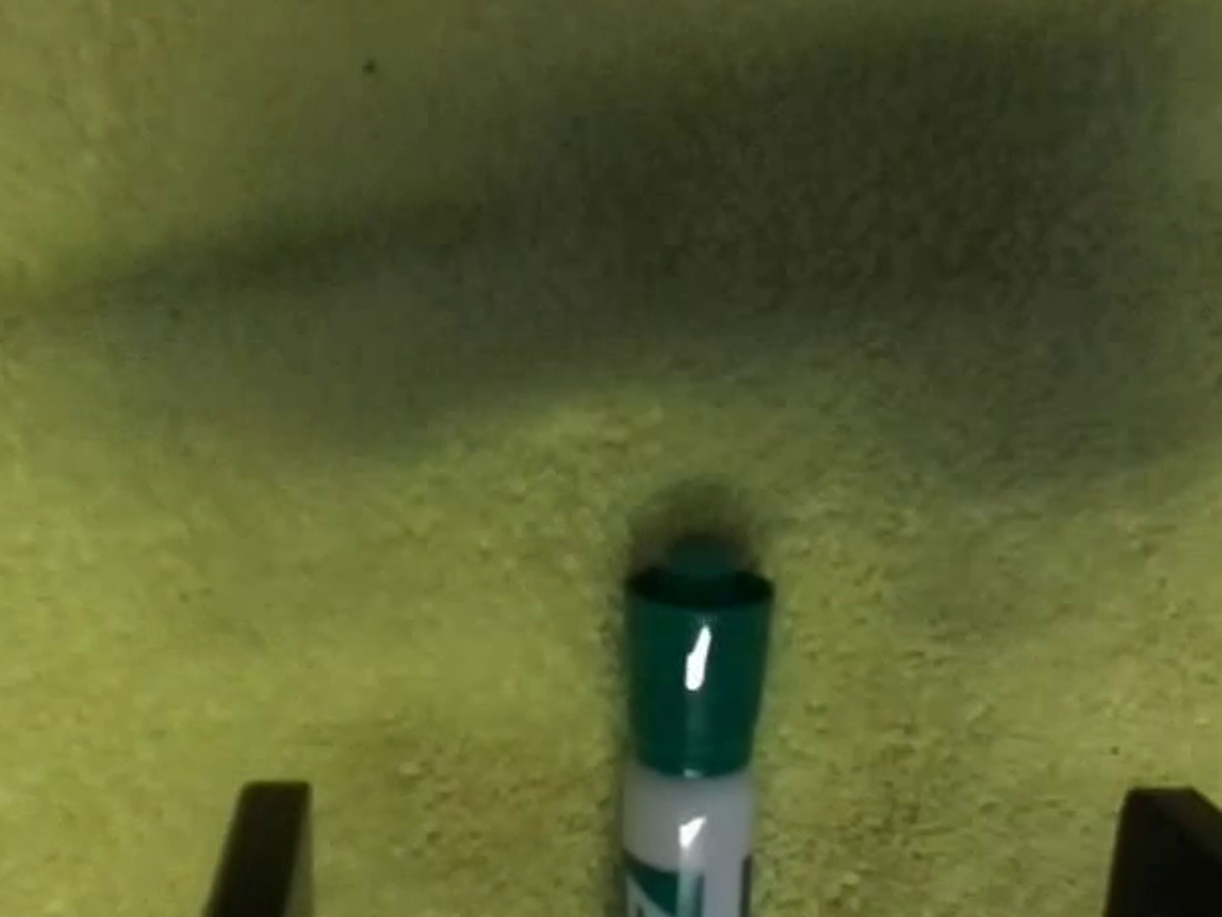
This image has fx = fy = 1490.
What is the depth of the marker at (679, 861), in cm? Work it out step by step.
Actual size ≈ 1.7 cm
Opposite edges: (625, 860), (751, 864)
Size in pixels = √((751 - 625)² + (864 - 860)²) = 126 px
Distance = focal length × actual size / size in pixels = 1490 × 1.7 / 126 = 20.1 cm
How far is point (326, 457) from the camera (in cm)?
18.4
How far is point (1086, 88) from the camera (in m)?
0.170
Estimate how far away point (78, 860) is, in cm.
20.4
